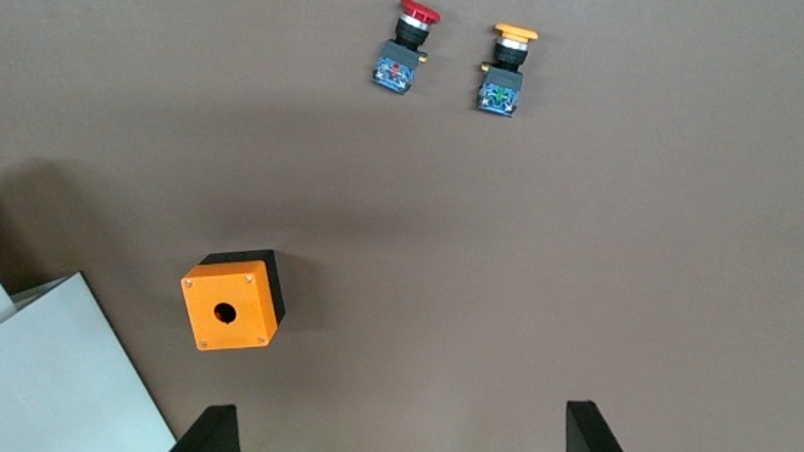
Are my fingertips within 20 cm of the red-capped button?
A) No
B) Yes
A) No
